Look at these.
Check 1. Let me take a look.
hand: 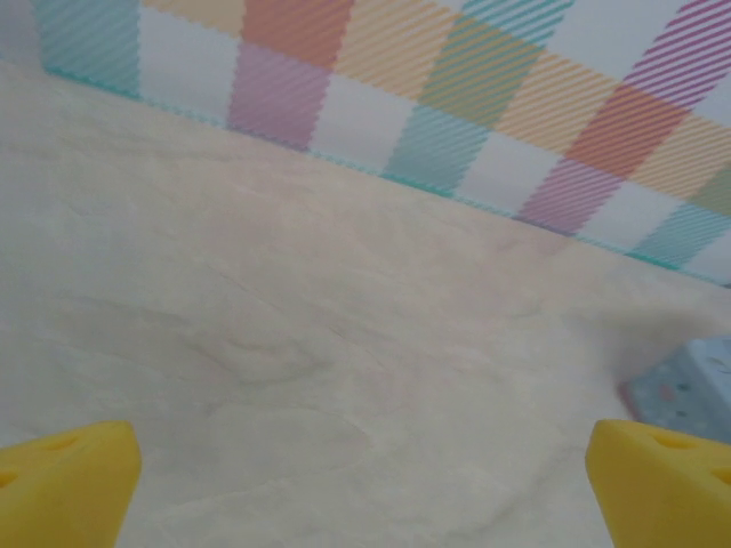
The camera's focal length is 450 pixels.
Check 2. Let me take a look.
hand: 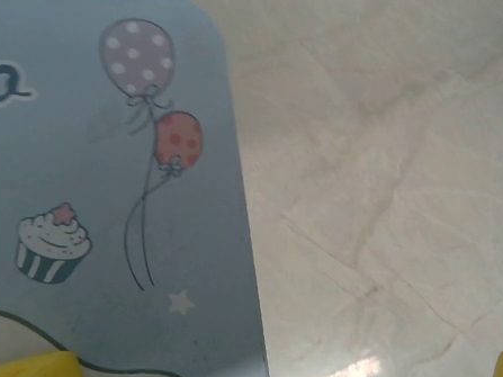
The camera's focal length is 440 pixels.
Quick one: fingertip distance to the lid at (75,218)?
approx. 2.2 inches

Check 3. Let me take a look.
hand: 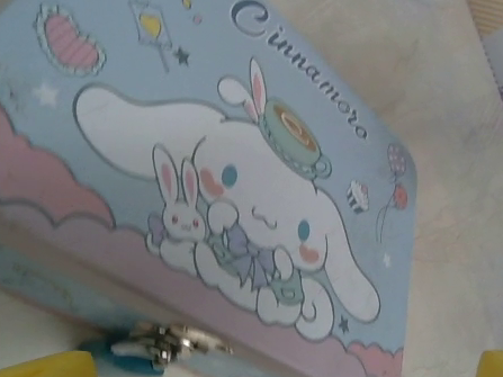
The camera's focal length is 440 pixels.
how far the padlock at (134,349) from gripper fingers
approx. 3.1 inches

